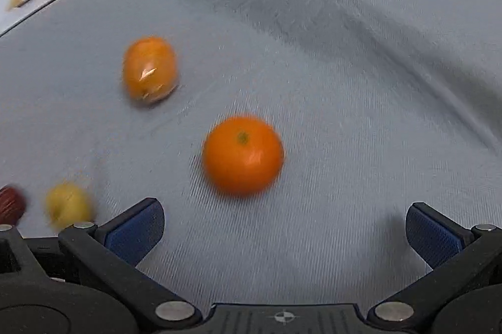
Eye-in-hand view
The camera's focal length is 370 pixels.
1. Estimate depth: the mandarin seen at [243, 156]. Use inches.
6 inches
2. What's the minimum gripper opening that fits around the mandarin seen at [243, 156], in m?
0.04 meters
